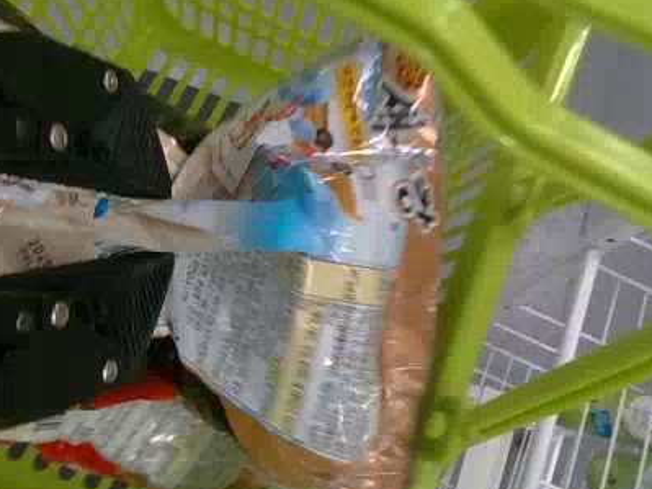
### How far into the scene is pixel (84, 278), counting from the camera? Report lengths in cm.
14.5 centimeters.

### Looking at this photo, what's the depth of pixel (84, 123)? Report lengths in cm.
14.4 centimeters.

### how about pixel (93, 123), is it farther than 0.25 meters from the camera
No.

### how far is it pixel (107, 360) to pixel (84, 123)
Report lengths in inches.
2.1 inches.

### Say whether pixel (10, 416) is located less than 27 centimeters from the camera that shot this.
Yes.

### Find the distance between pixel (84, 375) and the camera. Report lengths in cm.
14.4 centimeters.

